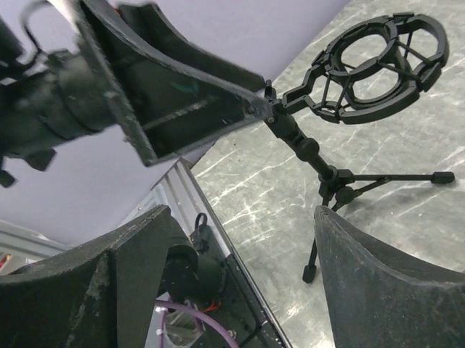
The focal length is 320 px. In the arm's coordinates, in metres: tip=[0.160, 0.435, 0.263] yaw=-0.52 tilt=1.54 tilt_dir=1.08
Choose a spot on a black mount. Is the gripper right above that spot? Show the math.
Black mount: at (360, 112)
Spot straight below the gripper: (393, 317)
Offset right in the image: about 0.054 m (as if seen from straight overhead; perspective puts the point's pixel left of the landing spot)
Offset up in the image: about 0.089 m
Image right, in the arm's axes = (cos(yaw), sin(yaw)) = (cos(-0.52), sin(-0.52)) = (0.868, -0.497)
Image up, in the arm's axes = (-sin(yaw), cos(yaw)) = (0.497, 0.868)
Move = offset right * image right + offset up * image up = 0.054 * (0.868, -0.497) + 0.089 * (0.497, 0.868) = (0.091, 0.050) m
New position = tip + move = (0.160, 0.435) + (0.091, 0.050) = (0.251, 0.485) m
Distance to move = sqrt(0.091^2 + 0.050^2) = 0.104 m
Lined up (within 0.02 m)? 0.104 >= 0.02, so no
